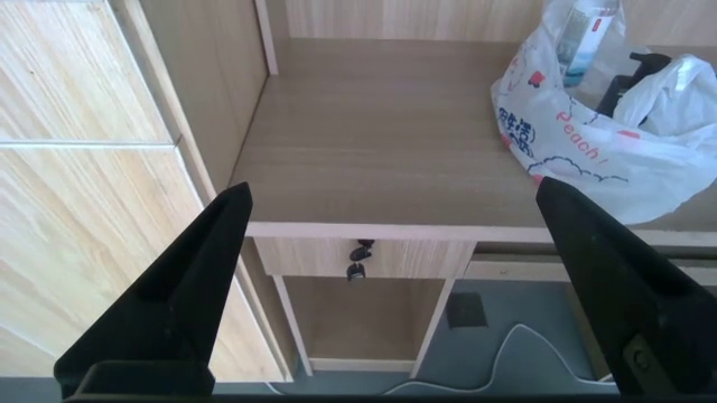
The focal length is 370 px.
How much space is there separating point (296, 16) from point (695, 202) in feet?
2.245

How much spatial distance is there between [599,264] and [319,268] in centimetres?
45.6

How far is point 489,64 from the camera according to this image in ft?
2.159

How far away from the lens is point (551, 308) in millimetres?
1117

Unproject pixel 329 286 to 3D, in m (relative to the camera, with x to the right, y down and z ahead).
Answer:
(-0.071, 0.203, 1.012)

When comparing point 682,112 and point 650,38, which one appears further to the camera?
point 650,38

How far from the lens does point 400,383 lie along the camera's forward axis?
3.228 feet

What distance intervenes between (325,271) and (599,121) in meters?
0.385

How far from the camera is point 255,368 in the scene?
0.848 m

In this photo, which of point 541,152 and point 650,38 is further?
point 650,38

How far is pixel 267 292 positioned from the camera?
65.7 centimetres

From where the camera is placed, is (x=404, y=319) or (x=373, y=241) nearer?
(x=373, y=241)

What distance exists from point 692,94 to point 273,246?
1.724ft

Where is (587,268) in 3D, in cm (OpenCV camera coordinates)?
(6.4, 1.5, 10.1)

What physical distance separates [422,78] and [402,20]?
5.83 inches

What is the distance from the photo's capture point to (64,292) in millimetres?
601

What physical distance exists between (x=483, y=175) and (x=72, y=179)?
0.478m

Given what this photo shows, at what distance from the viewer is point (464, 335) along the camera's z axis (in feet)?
3.501

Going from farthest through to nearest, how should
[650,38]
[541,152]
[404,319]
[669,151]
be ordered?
1. [404,319]
2. [650,38]
3. [541,152]
4. [669,151]

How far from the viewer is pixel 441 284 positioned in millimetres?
609

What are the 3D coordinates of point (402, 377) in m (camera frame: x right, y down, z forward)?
(0.125, 0.444, 0.991)

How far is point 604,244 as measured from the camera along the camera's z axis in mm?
95

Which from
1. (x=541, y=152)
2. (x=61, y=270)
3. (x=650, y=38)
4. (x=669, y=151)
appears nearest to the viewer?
(x=669, y=151)
